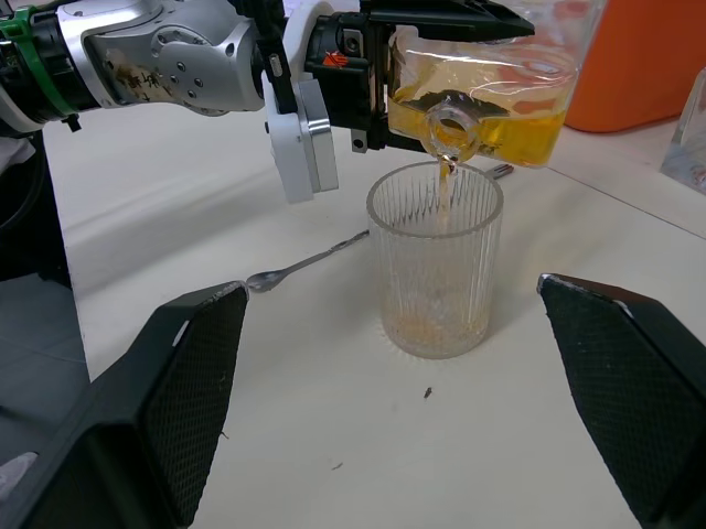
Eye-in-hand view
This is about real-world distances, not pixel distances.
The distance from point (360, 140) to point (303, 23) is 6.5 cm.
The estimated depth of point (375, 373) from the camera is 25.3 cm.
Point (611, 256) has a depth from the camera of 29.9 cm.
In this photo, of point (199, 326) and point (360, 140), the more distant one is point (360, 140).
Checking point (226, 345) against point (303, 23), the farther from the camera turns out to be point (303, 23).
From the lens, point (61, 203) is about 42.9 cm away.
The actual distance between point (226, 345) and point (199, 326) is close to 1.6 cm.
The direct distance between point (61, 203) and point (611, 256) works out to 49.1 cm.
